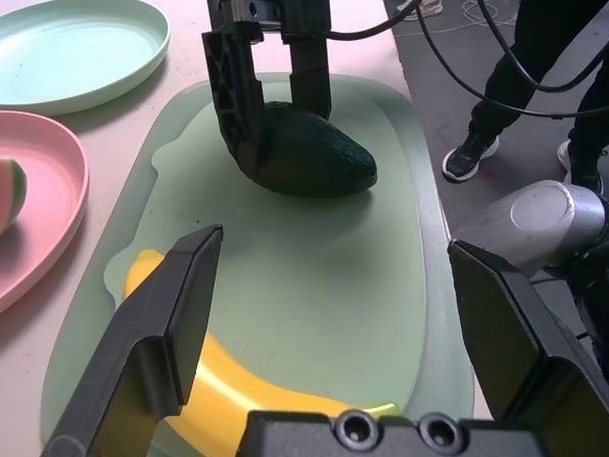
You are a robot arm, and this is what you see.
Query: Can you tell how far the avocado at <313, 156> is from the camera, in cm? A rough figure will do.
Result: ~21 cm
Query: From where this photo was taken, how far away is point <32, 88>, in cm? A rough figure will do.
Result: ~33 cm
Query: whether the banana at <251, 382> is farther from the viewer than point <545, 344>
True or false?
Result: True
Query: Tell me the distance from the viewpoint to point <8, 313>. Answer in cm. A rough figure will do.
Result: ~20 cm
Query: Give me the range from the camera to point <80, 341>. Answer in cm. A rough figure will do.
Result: ~19 cm
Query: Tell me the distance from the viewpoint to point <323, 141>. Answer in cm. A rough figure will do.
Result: ~21 cm
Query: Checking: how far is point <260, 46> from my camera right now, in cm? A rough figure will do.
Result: ~37 cm
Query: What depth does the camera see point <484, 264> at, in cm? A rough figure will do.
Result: ~10 cm
